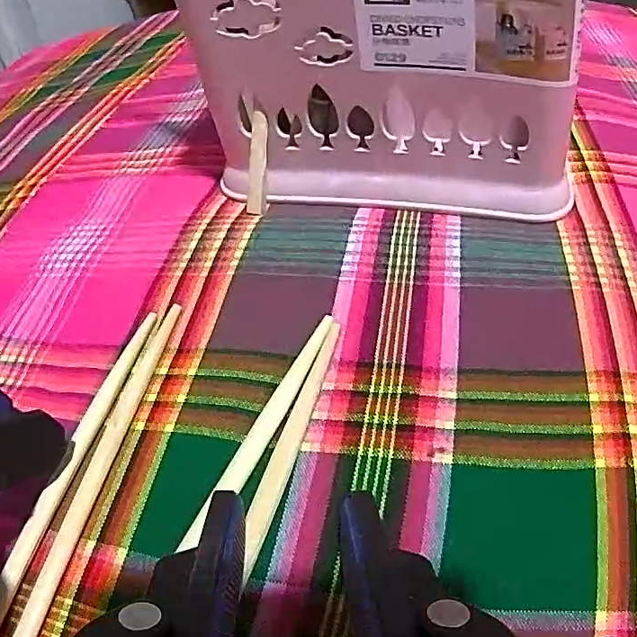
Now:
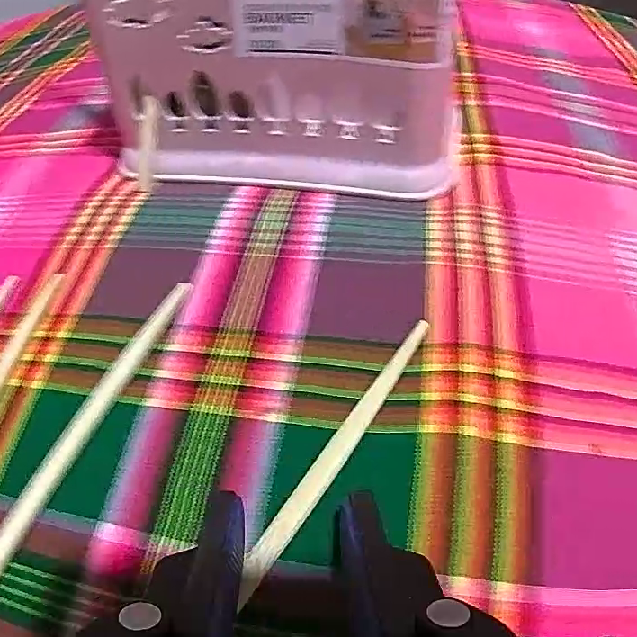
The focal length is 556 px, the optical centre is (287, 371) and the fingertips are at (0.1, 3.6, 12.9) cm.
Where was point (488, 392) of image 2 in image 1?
out of view
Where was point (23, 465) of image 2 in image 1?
[165, 520]
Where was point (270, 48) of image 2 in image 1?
[395, 62]
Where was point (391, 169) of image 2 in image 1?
[517, 189]
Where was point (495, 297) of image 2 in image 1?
[636, 322]
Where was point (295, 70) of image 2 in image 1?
[419, 86]
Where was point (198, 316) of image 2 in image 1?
[342, 349]
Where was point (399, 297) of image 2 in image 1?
[549, 325]
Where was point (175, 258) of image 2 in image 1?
[306, 286]
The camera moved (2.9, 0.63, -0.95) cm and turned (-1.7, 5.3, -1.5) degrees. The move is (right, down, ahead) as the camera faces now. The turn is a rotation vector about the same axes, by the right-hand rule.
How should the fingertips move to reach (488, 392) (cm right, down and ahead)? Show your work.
Same point in image 1: out of view, so can't triangulate
Depth ~ 14.3 cm
Right of the camera ~ 5.4 cm
Down from the camera ~ 0.6 cm
From the fingertips = (right, down, depth) - fingertips = (5.4, 0.6, 14.3) - (0.1, 3.6, 12.9) = (5.3, -3.0, 1.4) cm
Would closing now pinch that exact spot? no
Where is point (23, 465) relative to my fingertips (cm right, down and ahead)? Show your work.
Same point in image 1: (165, 520)
Lens distortion: too large to triangulate
Depth ~ 14.3 cm
Right of the camera ~ -7.5 cm
Down from the camera ~ 2.7 cm
From the fingertips = (right, down, depth) - fingertips = (-7.5, 2.7, 14.3) - (0.1, 3.6, 12.9) = (-7.6, -0.9, 1.4) cm
Would closing now pinch that exact spot? no
